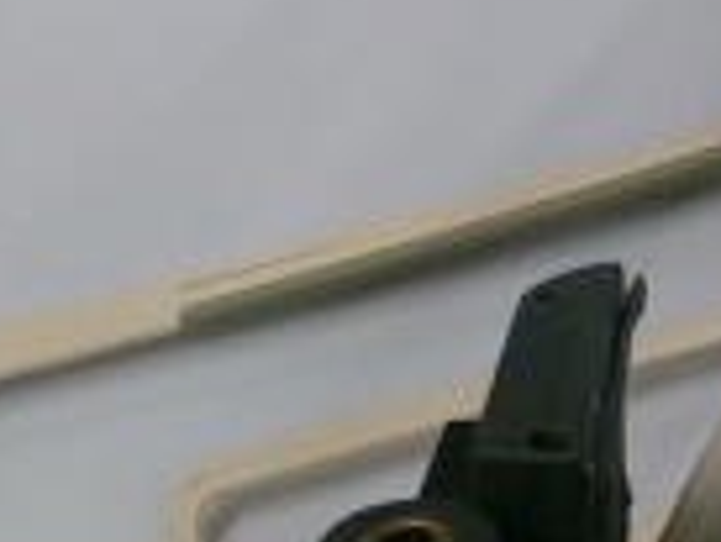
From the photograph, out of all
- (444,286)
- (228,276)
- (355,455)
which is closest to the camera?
(355,455)

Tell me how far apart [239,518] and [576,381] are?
19.8cm

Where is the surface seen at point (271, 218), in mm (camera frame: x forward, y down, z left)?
(328, -14, 23)

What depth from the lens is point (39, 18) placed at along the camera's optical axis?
1.376 ft

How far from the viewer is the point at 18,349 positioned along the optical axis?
32.6cm

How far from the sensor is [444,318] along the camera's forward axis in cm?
28.7

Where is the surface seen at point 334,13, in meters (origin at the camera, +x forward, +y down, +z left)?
(0.375, -0.082, 0.006)

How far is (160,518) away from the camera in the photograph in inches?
10.99

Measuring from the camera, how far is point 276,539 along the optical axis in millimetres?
266

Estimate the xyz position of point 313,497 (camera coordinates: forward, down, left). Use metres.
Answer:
(0.269, 0.052, 0.010)

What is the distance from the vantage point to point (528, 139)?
0.32 metres

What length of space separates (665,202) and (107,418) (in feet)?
0.49

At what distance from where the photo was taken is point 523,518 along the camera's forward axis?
0.08m

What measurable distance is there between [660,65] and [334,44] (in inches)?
4.09

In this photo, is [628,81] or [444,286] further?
[628,81]

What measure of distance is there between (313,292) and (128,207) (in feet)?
0.23

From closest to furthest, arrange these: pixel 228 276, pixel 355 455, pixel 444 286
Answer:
pixel 355 455 → pixel 444 286 → pixel 228 276

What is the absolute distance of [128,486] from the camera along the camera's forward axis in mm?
288

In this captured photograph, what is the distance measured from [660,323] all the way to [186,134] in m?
0.16

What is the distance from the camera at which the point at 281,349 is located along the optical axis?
29.8cm

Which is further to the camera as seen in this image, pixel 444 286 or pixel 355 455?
pixel 444 286

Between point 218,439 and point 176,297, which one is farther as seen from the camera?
point 176,297

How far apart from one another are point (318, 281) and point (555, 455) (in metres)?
0.23
